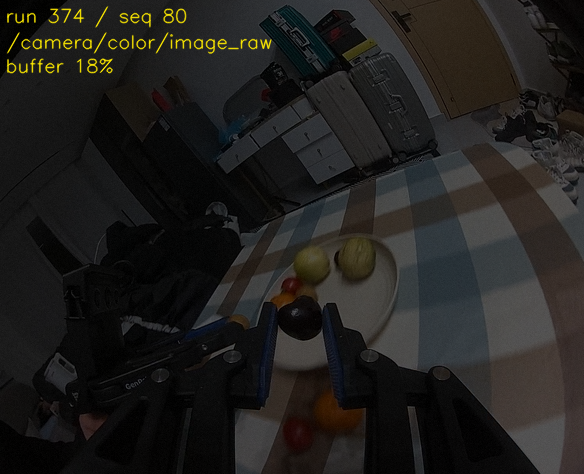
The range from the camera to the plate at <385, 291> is 25 cm.
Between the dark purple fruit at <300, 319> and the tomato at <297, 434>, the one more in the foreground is the dark purple fruit.
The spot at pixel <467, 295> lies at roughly 18 cm from the camera.
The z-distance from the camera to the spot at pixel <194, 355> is 14 cm.
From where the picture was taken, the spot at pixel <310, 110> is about 153 cm away.
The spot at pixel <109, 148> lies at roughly 218 cm from the camera.
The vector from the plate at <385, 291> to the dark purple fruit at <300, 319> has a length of 17 cm.
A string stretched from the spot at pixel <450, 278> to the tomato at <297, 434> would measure 21 cm.
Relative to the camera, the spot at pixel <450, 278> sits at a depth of 20 cm.
